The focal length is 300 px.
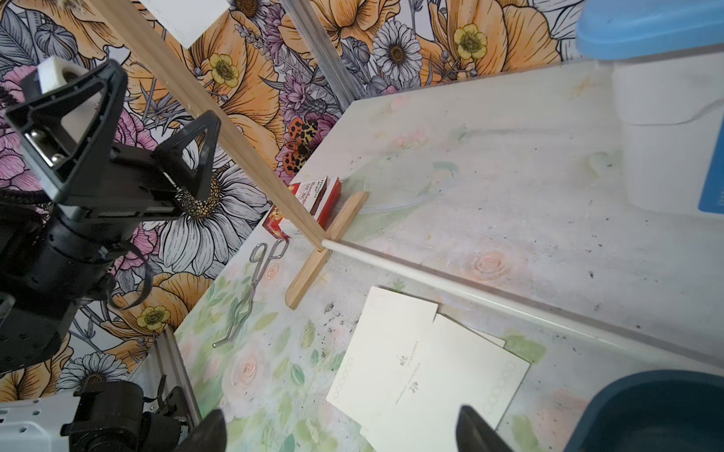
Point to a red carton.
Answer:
(312,199)

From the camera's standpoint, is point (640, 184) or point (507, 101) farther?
point (507, 101)

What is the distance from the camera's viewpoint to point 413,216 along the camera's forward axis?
44.2 cm

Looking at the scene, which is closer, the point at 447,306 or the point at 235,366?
the point at 447,306

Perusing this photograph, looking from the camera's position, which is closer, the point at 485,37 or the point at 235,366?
the point at 235,366

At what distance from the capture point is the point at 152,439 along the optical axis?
1.134 feet

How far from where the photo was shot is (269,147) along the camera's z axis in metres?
0.726

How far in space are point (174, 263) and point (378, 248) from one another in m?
0.479

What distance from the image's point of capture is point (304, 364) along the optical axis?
0.383m

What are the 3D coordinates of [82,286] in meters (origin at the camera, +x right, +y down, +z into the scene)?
(-0.254, 0.051, 0.244)

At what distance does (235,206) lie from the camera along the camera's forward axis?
693mm

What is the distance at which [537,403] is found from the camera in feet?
0.800

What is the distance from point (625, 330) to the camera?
0.248 m

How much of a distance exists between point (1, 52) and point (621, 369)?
84.1 centimetres

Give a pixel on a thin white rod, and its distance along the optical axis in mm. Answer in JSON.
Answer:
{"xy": [472, 291], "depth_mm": 304}

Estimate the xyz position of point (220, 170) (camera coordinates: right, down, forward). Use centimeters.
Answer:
(-32.3, -11.4, 65.9)

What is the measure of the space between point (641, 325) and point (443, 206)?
231 mm

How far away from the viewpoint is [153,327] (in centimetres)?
61.1

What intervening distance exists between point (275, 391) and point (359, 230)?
254 millimetres
